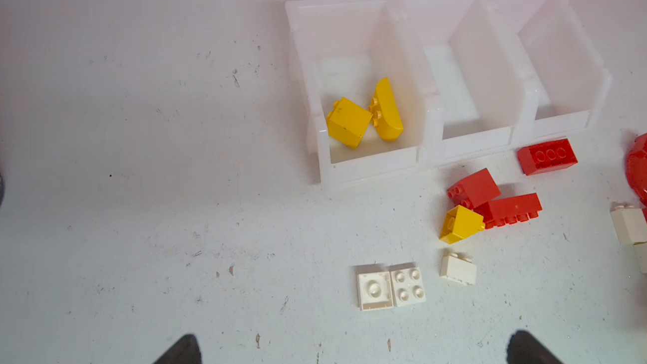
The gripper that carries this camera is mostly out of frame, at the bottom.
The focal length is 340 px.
> Range to the yellow brick located at (462, 222) in m? Return JSON.
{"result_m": 0.348}
> Range to the small white block located at (458, 270) in m? Return JSON.
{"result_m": 0.346}
> For the next grasp on the yellow brick located at (462, 222), shift left or shift right? Return JSON.
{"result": "right"}
> lateral delta fingertips to the small white block located at (458, 270)
In m, please. Return JSON. Positive means right.
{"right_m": 0.115}
